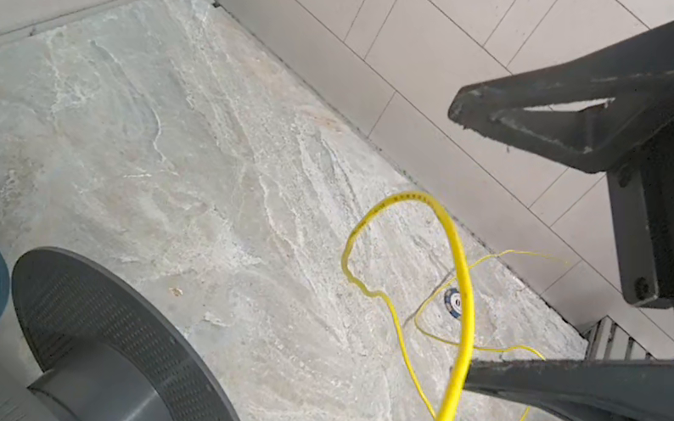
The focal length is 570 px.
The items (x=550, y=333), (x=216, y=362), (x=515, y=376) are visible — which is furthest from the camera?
(x=550, y=333)

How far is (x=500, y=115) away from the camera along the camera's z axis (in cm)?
18.1

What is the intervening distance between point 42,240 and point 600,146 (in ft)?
1.528

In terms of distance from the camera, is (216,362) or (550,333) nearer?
(216,362)

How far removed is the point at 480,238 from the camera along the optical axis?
0.821 meters

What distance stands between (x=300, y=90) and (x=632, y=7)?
0.411 metres

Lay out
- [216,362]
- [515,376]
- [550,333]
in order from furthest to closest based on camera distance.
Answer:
[550,333], [216,362], [515,376]

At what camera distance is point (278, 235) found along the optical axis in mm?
614

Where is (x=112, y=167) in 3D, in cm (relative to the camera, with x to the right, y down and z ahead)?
(-21.8, -3.8, 57.8)

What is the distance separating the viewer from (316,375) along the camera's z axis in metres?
0.537

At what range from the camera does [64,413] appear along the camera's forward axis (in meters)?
0.307

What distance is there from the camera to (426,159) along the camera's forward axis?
2.671ft

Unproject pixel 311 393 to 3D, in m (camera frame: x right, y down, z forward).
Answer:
(-0.022, 0.159, 0.525)

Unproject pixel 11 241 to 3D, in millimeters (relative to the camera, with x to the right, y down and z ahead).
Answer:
(-269, 25, 496)

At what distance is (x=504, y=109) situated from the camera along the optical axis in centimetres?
18.0

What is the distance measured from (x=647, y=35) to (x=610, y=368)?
9.1 cm

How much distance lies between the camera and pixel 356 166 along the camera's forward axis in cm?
72.9

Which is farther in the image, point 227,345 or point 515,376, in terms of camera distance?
point 227,345

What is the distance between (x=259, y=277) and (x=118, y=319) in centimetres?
25.7

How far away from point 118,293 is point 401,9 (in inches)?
21.58

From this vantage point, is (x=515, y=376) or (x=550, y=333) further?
(x=550, y=333)

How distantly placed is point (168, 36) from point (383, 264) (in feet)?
1.229

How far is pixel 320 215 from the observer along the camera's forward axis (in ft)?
2.149
